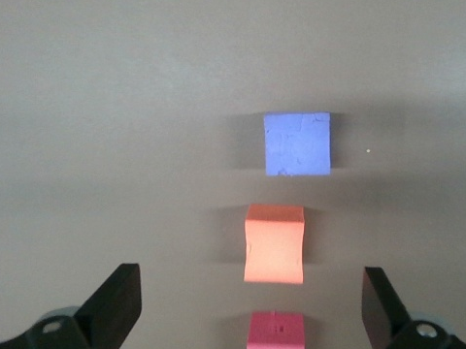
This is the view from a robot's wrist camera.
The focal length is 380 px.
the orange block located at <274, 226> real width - 5.3cm.
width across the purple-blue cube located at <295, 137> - 6.0cm.
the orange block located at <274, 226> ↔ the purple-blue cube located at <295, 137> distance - 8.9cm.
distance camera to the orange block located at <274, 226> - 36.4cm.
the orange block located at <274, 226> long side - 7.9cm.
